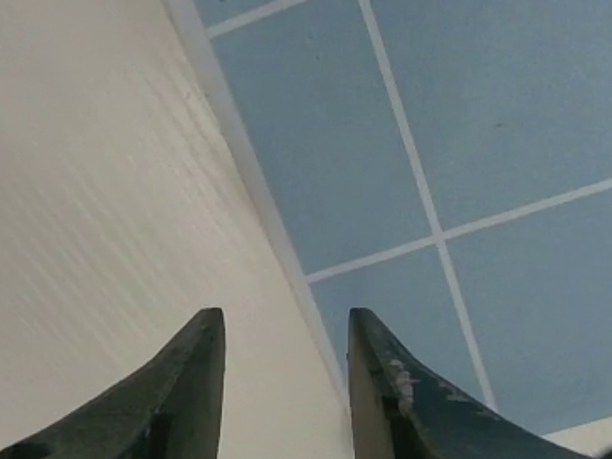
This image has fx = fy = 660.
Prompt: Camera distance of pixel (284, 130)?
Response: 19.5 centimeters

Prompt: Camera distance of pixel (51, 209)?
Response: 20.7 centimeters

Prompt: Camera distance of pixel (601, 237)?
Response: 20.4 centimeters

Prompt: Camera distance of pixel (454, 69)?
Response: 18.7 centimeters

